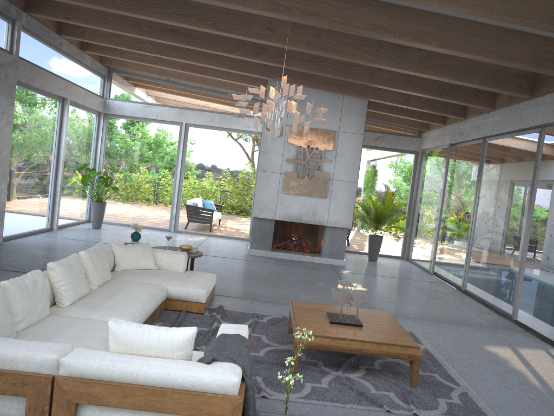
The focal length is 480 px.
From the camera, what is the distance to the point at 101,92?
37.9 feet

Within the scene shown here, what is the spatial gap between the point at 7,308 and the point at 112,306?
1077 millimetres

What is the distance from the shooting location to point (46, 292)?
3.66m

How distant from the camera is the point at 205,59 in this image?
892cm

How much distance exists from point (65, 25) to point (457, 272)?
8.60 m

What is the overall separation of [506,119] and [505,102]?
0.30 m

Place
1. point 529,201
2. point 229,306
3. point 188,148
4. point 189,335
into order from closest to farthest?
point 189,335 < point 229,306 < point 529,201 < point 188,148

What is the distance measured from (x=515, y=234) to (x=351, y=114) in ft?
13.0

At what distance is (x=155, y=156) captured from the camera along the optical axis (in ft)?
38.6

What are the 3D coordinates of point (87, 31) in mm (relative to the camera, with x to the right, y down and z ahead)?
(-3499, -3268, 8877)

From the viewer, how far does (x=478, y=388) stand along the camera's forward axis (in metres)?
4.12

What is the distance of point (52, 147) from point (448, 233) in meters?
8.06

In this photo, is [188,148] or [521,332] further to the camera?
[188,148]

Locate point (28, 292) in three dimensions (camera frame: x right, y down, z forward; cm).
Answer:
(-177, 60, 342)

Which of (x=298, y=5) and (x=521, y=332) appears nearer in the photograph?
(x=298, y=5)

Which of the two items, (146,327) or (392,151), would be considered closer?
(146,327)

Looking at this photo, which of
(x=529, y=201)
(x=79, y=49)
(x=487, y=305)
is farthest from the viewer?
(x=79, y=49)

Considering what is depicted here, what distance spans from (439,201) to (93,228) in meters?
7.61

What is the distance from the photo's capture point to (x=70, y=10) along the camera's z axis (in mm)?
7709

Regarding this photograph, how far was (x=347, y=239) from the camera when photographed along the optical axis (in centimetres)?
1192

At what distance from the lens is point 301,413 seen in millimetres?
3287

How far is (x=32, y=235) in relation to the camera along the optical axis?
901cm

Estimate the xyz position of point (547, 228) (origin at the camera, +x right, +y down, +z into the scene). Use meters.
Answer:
(7.54, 0.58, 13.39)
